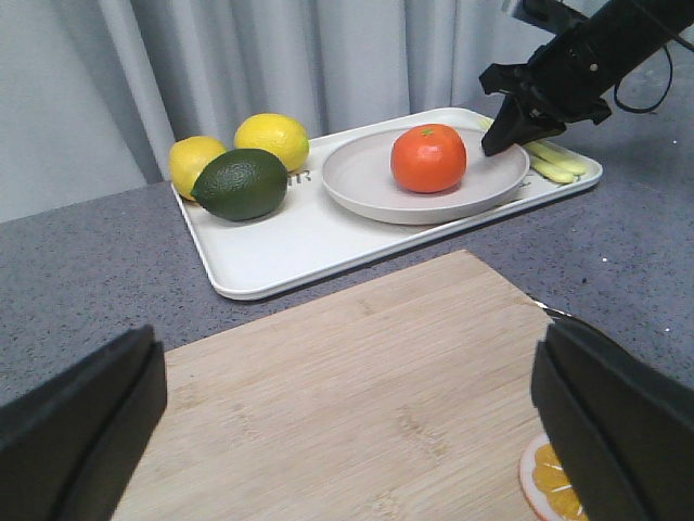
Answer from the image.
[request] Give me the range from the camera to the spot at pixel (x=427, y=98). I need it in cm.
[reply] 73.3
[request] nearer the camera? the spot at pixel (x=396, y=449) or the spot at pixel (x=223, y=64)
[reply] spot at pixel (x=396, y=449)
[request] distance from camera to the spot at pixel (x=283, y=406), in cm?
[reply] 28.7
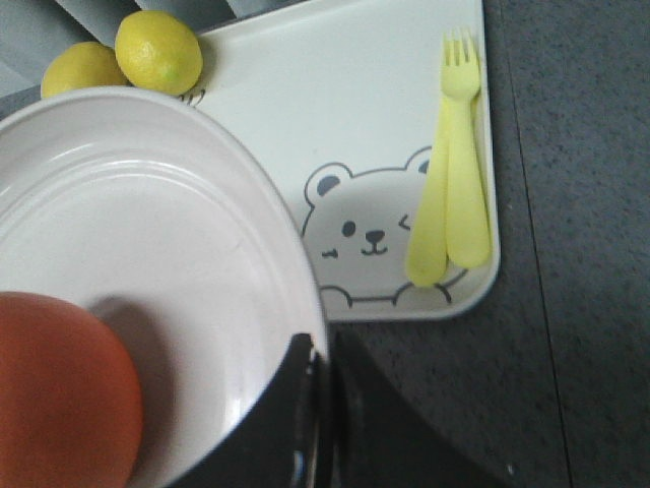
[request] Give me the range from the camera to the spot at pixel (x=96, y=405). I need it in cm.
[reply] 12.9
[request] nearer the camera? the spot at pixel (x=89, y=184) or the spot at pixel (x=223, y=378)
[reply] spot at pixel (x=223, y=378)
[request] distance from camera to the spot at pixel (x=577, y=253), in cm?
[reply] 25.3
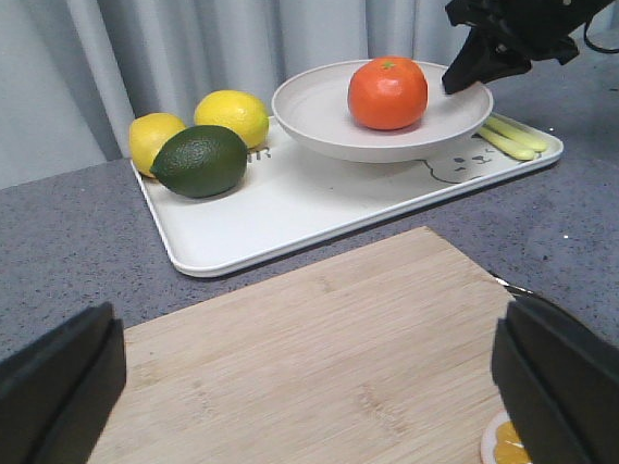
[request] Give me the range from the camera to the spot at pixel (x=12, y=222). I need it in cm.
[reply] 49.9
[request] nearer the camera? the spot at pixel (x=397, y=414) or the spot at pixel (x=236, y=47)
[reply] spot at pixel (x=397, y=414)
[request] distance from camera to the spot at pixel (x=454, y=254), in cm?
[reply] 36.6
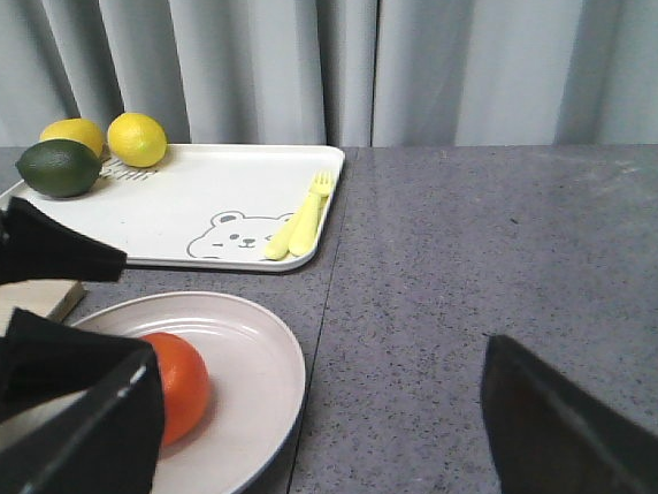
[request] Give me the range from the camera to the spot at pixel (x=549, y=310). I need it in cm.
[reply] 44.4
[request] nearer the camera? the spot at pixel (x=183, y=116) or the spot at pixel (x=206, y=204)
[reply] spot at pixel (x=206, y=204)
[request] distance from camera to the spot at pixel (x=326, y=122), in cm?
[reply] 75.4
